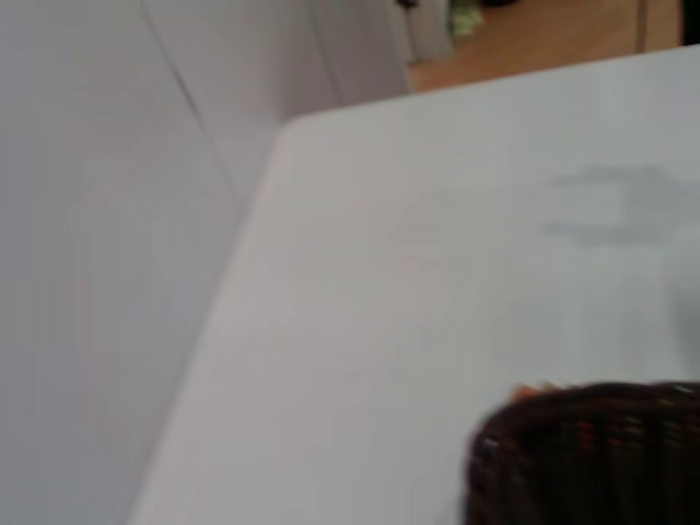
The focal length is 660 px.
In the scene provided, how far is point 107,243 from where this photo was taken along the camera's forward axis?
44.6 cm

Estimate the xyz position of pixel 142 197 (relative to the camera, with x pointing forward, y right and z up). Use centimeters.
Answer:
(48.9, -14.6, 5.0)

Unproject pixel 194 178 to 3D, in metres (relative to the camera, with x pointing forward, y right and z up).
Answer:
(0.561, -0.125, 0.073)

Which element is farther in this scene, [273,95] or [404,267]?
[273,95]

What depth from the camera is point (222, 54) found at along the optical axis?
63.4cm

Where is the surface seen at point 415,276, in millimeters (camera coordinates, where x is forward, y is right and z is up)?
(514, 56, -8)

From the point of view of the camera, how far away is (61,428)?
1.279 feet

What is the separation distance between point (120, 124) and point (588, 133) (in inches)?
14.96

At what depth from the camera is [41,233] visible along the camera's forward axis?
0.390 metres

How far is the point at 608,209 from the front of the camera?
1.651 ft

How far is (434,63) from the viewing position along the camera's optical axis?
1.872 m

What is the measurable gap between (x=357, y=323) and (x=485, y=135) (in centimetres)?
23.7

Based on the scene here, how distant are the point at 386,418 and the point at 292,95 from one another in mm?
488

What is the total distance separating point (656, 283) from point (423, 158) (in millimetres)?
248

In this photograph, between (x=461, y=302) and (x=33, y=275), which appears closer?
(x=33, y=275)

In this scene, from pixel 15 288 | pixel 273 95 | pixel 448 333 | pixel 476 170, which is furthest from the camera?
pixel 273 95

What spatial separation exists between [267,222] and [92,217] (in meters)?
0.206

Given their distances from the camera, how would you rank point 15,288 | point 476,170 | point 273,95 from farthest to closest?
point 273,95
point 476,170
point 15,288

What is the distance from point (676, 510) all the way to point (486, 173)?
32.3cm

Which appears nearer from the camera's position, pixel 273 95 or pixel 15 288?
pixel 15 288

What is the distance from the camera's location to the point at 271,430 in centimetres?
45.1

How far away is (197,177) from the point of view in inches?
22.33

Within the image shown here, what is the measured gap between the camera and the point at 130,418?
44.9 cm
